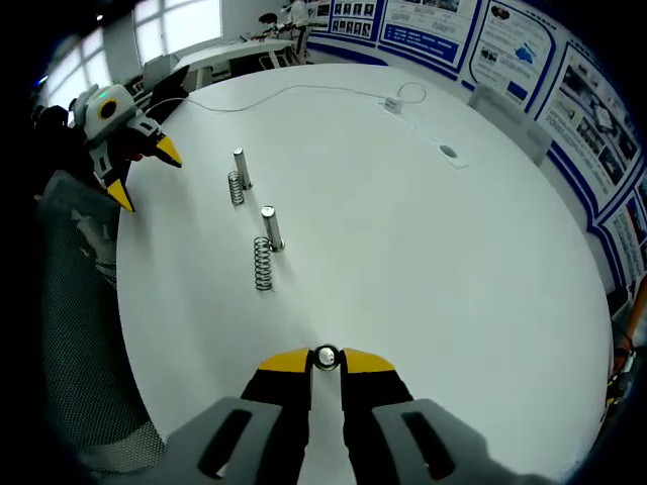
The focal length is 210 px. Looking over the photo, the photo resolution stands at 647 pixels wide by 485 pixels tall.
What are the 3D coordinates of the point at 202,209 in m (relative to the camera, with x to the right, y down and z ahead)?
(-0.156, -0.050, 0.232)

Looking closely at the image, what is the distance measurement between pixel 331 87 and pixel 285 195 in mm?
439

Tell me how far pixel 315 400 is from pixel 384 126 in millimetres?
445

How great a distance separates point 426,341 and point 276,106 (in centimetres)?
49.1

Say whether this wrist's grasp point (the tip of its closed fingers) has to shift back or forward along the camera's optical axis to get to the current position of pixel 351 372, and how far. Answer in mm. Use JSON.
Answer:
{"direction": "back", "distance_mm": 47}

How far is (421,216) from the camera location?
25.3 cm

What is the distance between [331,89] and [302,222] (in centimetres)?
45.6

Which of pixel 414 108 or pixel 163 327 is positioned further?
pixel 414 108

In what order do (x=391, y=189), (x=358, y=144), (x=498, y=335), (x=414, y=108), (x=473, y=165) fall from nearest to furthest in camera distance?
(x=498, y=335) < (x=391, y=189) < (x=358, y=144) < (x=473, y=165) < (x=414, y=108)

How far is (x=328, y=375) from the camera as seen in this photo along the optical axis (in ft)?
0.53

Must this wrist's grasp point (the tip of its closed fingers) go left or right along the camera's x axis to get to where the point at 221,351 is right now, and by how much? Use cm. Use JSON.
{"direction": "left", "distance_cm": 9.9}

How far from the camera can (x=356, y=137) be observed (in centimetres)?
32.8

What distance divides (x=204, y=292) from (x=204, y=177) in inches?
6.88

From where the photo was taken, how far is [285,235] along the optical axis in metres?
0.22

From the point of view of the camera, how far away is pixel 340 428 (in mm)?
136

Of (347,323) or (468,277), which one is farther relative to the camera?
(468,277)

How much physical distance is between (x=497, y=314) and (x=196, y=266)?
357 millimetres

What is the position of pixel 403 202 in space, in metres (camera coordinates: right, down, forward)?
(0.100, -0.061, 0.262)

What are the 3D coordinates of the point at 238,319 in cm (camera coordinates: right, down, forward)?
(-8.2, 6.4, 17.6)

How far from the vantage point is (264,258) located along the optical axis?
0.21 meters

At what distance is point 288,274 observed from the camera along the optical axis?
20.2 cm

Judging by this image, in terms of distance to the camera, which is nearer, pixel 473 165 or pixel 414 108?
pixel 473 165

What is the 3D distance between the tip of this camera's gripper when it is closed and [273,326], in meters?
0.07

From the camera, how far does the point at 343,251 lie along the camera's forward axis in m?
0.22

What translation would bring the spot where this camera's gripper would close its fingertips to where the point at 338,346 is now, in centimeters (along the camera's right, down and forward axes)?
(0.5, 2.3, 4.8)

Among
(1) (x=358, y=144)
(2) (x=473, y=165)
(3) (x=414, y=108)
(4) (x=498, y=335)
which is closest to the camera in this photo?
(4) (x=498, y=335)

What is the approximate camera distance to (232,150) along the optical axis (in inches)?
11.51
